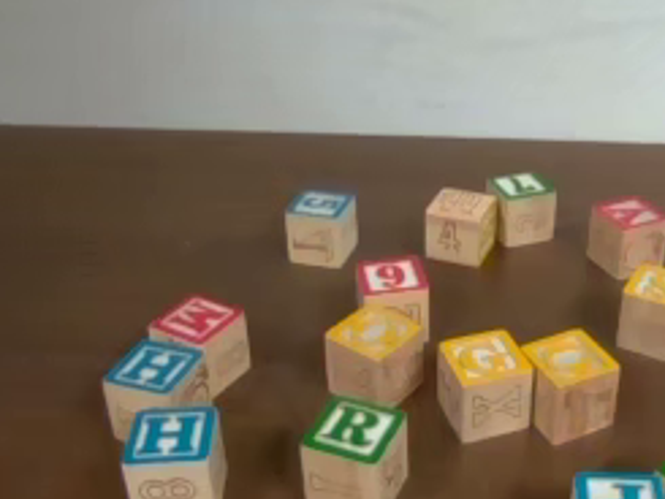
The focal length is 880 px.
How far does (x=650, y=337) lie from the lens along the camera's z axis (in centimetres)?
38.6

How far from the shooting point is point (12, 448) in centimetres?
36.9

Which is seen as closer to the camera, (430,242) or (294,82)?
(430,242)

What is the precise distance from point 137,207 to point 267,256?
4.11 inches

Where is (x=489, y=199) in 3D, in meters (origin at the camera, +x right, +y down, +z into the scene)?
(0.086, -0.027, 0.469)

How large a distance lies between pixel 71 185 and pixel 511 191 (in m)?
0.28

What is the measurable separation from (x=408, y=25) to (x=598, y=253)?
221 mm

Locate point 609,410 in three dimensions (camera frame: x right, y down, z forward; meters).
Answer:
(0.113, 0.066, 0.347)

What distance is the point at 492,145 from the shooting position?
60.7 centimetres

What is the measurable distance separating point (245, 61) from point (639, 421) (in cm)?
38.8

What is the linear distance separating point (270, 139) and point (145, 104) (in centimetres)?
9.8

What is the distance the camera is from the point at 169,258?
0.49 metres

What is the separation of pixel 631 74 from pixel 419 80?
0.14 m

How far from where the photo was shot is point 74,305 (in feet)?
1.51

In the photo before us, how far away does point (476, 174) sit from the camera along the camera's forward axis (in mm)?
569

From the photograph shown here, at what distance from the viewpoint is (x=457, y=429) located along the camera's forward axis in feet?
1.15

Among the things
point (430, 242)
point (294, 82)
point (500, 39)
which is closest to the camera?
point (430, 242)

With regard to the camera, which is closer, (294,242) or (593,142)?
(294,242)

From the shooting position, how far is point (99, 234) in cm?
52.5

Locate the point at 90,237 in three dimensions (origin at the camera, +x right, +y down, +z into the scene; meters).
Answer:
(-0.134, -0.007, 0.522)

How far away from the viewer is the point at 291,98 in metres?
0.64

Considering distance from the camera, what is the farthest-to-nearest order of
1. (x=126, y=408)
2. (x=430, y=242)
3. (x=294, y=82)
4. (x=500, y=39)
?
(x=294, y=82), (x=500, y=39), (x=430, y=242), (x=126, y=408)

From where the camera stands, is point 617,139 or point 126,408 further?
point 617,139
